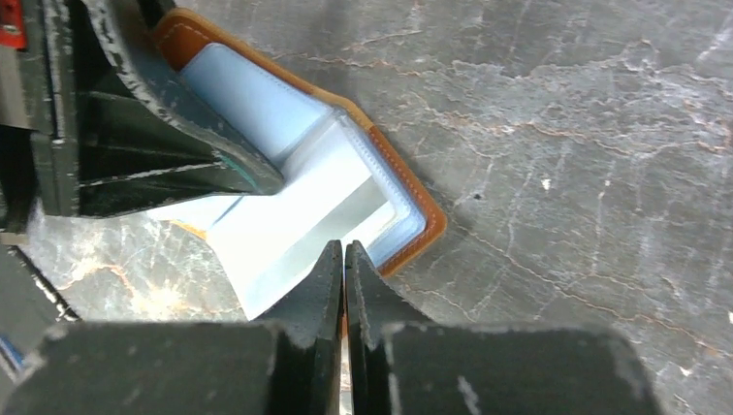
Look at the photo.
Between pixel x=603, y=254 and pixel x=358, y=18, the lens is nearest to pixel x=603, y=254.
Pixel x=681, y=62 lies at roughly 146 mm from the camera.
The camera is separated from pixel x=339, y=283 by 105 mm.
